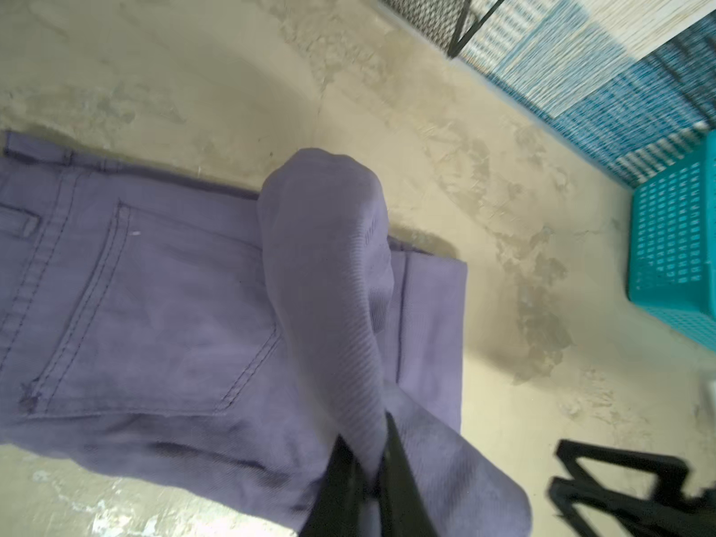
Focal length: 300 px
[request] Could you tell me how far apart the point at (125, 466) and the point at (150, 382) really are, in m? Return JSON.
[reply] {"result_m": 0.045}
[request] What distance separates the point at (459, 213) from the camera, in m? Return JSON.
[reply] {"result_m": 0.346}
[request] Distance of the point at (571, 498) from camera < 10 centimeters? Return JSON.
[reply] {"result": false}
